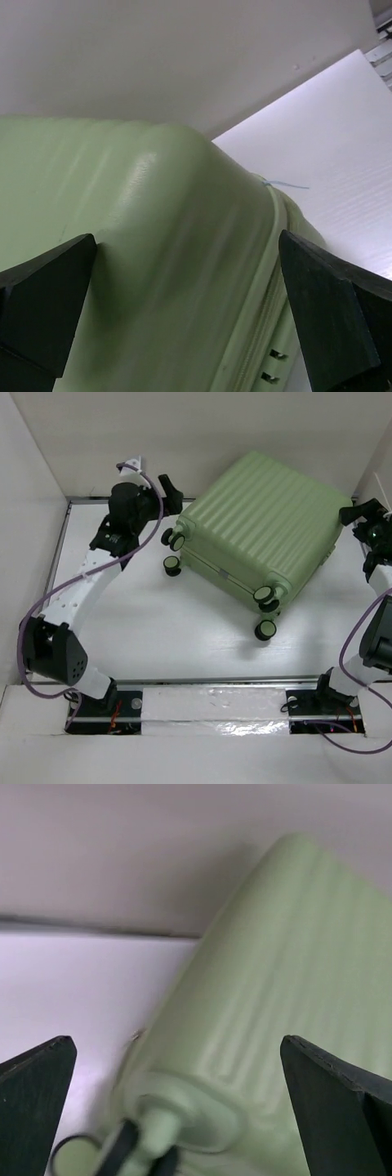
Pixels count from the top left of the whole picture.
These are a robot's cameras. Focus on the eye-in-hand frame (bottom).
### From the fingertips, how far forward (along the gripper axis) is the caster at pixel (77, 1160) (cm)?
1.9 centimetres

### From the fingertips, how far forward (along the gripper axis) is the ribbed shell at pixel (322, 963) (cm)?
15.9 centimetres

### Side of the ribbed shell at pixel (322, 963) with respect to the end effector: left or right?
right

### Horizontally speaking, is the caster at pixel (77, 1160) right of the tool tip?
no

